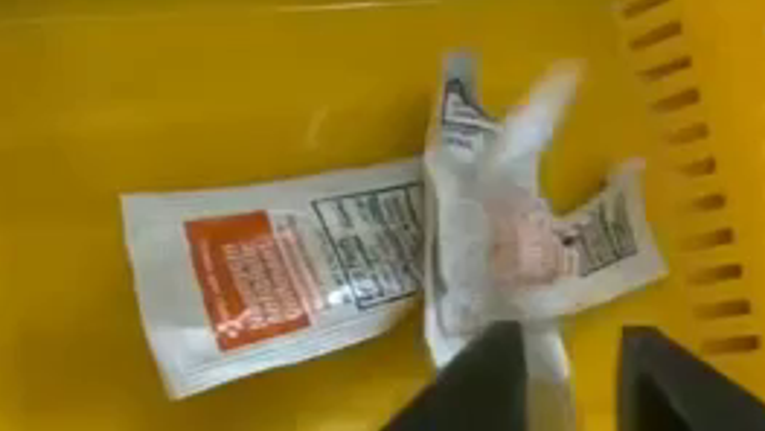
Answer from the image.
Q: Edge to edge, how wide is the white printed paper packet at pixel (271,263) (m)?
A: 0.029 meters
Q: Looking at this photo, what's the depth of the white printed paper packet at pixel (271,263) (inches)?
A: 5.9 inches
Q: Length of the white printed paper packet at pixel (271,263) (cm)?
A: 4.6 centimeters
